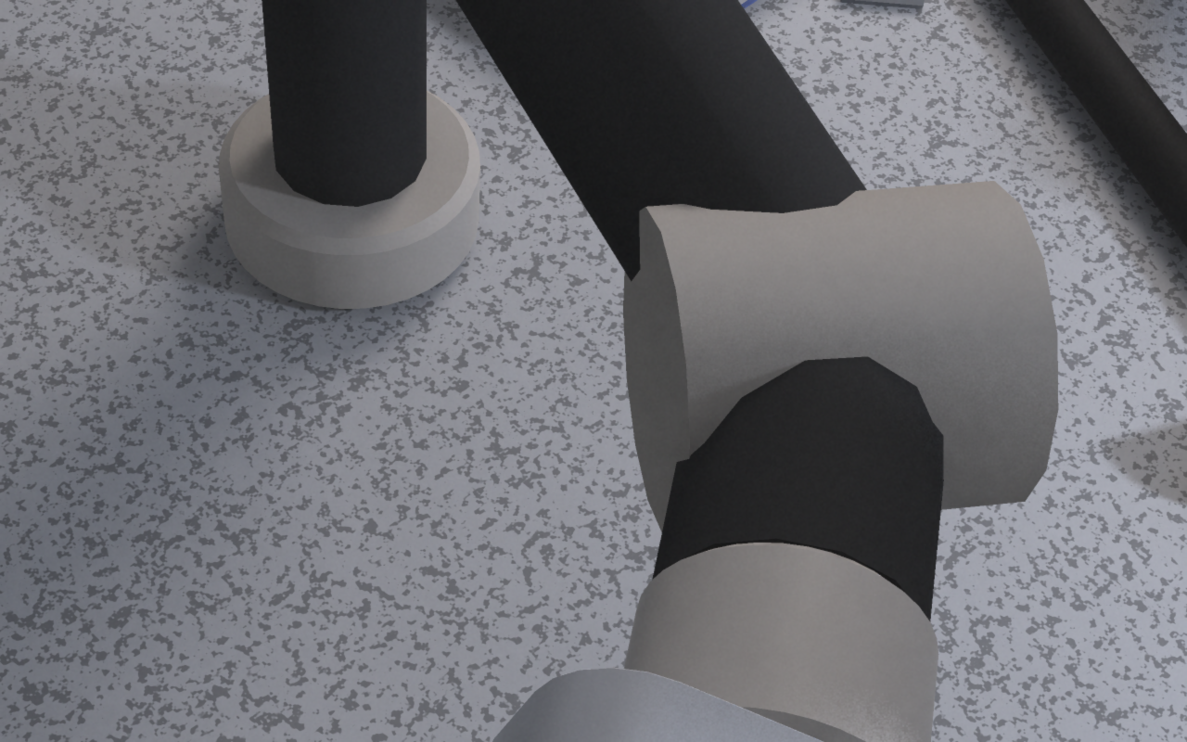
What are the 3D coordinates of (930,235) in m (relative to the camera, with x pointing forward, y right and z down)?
(0.411, 0.068, -0.027)

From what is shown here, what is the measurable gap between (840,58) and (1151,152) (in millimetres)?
129

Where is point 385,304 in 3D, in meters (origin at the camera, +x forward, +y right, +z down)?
(0.711, -0.072, -0.023)

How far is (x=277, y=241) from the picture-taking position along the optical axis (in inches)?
27.22

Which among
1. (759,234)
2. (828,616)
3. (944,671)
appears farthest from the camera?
(944,671)

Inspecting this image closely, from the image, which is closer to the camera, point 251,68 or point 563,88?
point 563,88

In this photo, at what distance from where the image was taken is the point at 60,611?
0.63m

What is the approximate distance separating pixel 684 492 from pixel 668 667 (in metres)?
0.04

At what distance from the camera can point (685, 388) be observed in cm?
39.6

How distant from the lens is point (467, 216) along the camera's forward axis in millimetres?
714

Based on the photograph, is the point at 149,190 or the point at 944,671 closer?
the point at 944,671

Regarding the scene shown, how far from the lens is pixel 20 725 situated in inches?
23.70

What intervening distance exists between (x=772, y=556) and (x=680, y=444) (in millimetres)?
49

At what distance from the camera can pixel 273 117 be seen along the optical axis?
2.254 ft

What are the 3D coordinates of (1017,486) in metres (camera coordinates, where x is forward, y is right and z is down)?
(0.423, 0.087, 0.024)

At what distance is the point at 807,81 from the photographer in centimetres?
80.6

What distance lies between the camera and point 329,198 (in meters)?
0.70

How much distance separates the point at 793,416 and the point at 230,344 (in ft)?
1.16

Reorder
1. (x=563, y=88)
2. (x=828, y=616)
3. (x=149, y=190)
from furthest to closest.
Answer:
(x=149, y=190), (x=563, y=88), (x=828, y=616)

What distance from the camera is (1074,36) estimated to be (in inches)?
31.40

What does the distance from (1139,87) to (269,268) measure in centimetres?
33.4

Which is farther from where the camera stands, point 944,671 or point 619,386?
point 619,386

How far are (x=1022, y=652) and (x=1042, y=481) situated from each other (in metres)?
0.07
